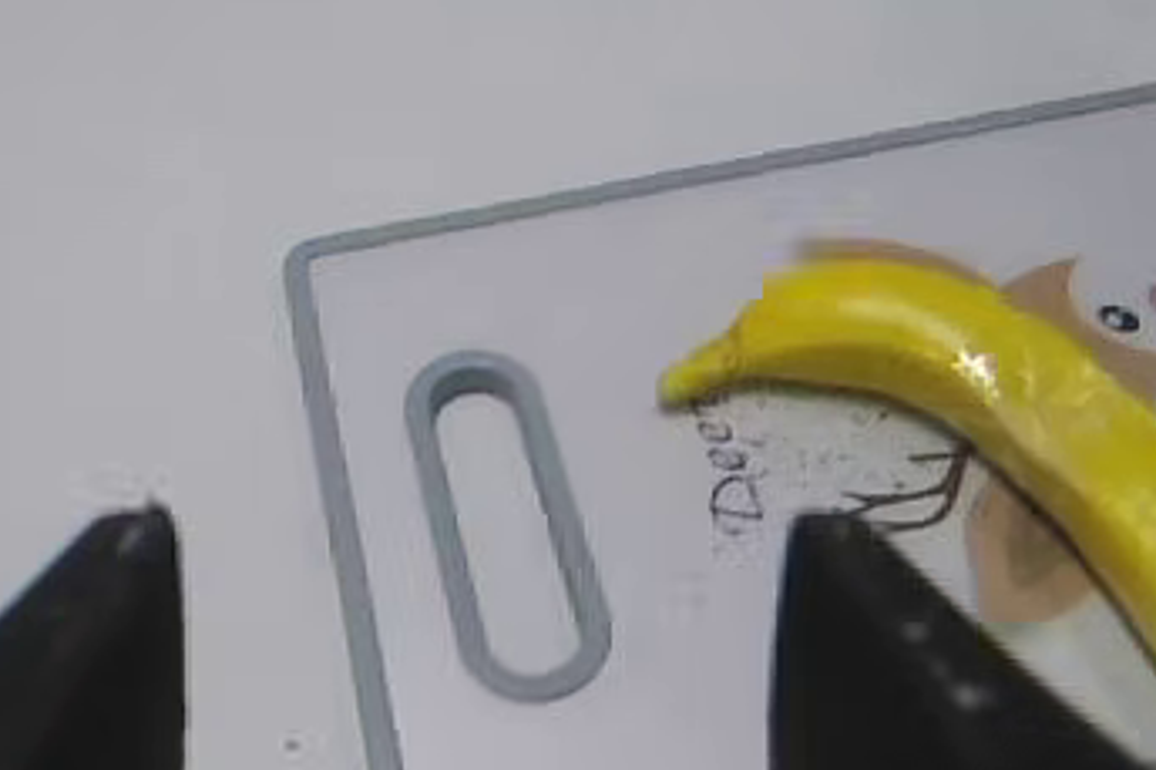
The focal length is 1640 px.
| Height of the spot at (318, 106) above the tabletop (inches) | 0.0 |
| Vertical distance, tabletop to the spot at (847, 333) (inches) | 1.2 |
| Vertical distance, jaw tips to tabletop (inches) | 11.2 |
